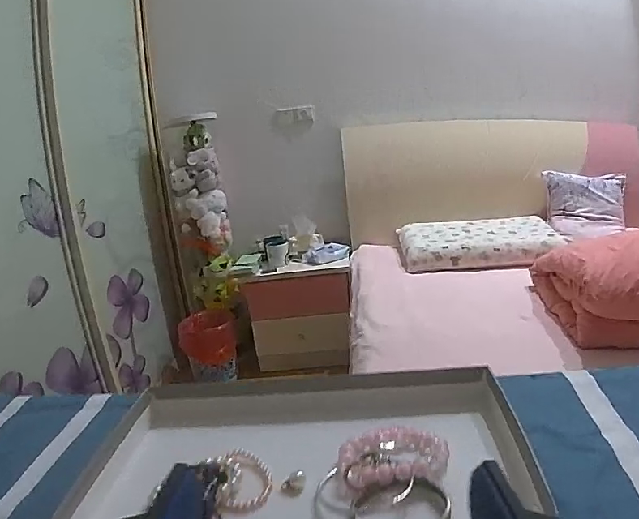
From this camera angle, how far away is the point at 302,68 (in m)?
2.211

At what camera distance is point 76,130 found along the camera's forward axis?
5.317 ft

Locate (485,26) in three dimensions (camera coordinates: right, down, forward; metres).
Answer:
(0.754, -1.132, 2.088)

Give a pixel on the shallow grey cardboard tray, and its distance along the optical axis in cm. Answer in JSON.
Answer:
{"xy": [509, 421], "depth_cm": 34.7}

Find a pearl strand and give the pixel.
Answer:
(250,482)

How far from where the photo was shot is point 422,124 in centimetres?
217.6

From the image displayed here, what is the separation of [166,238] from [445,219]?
52.16 inches

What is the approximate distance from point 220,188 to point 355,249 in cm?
67.7

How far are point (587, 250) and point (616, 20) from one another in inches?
64.13

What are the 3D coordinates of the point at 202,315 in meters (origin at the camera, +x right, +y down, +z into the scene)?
(-0.532, 0.242, 2.216)

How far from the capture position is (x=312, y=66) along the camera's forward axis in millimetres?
2206

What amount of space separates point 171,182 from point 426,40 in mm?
1323

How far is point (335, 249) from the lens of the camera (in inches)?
86.75

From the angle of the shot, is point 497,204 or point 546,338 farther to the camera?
point 497,204

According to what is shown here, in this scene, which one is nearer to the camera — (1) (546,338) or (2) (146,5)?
(1) (546,338)

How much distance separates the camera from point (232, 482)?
0.337m

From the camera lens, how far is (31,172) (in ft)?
4.508

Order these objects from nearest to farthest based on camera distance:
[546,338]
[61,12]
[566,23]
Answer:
[546,338] → [61,12] → [566,23]

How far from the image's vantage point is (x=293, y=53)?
2.198 meters
